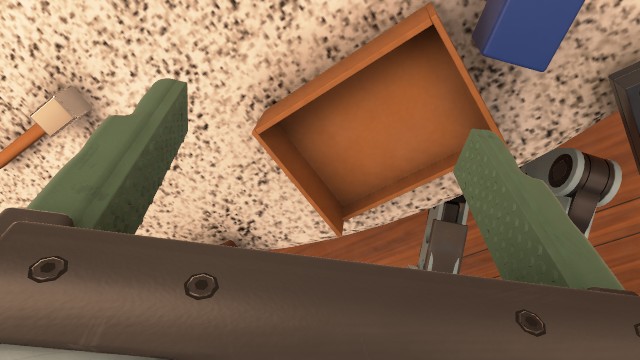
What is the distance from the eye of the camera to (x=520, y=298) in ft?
0.224

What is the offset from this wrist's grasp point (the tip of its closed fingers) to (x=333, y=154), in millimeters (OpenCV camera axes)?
(10, -8, 270)

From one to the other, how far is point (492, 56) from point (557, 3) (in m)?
0.051

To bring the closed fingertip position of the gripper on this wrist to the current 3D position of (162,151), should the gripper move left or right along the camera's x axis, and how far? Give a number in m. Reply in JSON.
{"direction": "left", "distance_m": 0.050}

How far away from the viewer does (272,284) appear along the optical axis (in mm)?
62

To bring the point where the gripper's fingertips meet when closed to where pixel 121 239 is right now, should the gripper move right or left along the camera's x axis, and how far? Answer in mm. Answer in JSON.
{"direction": "left", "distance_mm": 34}

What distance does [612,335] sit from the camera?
6.5 cm

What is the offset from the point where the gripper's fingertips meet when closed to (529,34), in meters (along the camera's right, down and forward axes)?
(0.146, -0.085, 0.143)

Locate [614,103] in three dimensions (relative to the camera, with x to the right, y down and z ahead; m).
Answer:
(0.258, -0.067, 0.362)

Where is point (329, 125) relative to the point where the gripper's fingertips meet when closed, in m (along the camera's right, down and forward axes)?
(0.006, -0.035, 0.253)

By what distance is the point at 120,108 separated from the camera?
1.414 ft

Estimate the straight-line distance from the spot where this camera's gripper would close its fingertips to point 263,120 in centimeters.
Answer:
23.5

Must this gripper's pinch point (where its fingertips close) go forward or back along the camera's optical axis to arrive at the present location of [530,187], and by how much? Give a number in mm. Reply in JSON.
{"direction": "back", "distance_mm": 30}

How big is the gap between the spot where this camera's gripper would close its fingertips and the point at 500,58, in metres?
0.215

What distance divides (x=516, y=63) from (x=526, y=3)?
4.2cm

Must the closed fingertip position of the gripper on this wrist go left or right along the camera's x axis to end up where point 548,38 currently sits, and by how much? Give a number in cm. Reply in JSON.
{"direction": "right", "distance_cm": 15.9}

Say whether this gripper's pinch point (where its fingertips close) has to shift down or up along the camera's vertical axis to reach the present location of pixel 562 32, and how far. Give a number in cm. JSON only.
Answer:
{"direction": "up", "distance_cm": 8.5}

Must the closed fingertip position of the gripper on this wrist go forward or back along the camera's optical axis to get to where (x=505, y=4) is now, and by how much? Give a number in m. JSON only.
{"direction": "forward", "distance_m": 0.136}

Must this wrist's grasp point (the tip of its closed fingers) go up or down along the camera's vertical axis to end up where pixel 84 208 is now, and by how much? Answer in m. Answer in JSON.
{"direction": "down", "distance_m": 0.024}

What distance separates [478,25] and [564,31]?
0.065 metres
